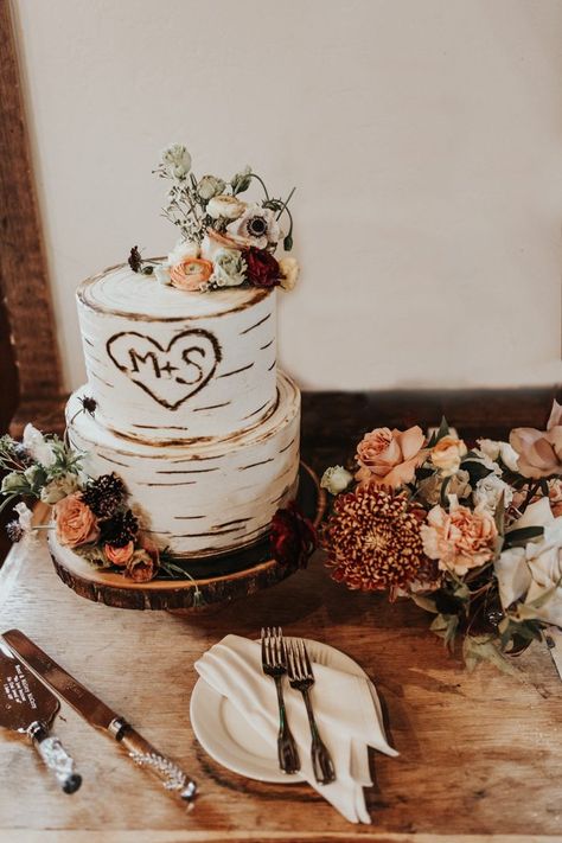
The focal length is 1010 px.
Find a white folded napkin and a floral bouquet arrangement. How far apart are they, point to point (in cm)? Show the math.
White folded napkin: pixel (331, 714), depth ≈ 100.8 cm
Floral bouquet arrangement: pixel (221, 231), depth ≈ 107.6 cm
Gap in the image plane ≈ 50.5 cm
Depth gap = 107.6 - 100.8 = 6.8 cm
Distance = √(gap in the image plane² + depth gap²) = √(50.5² + 6.8²) = 51.0 cm
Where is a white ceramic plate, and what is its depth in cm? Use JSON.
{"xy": [240, 733], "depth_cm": 101.0}
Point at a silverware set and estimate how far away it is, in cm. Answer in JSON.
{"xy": [302, 682], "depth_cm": 104.4}
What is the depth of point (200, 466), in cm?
106.0
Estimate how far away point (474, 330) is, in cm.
144.4
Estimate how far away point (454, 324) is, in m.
1.440
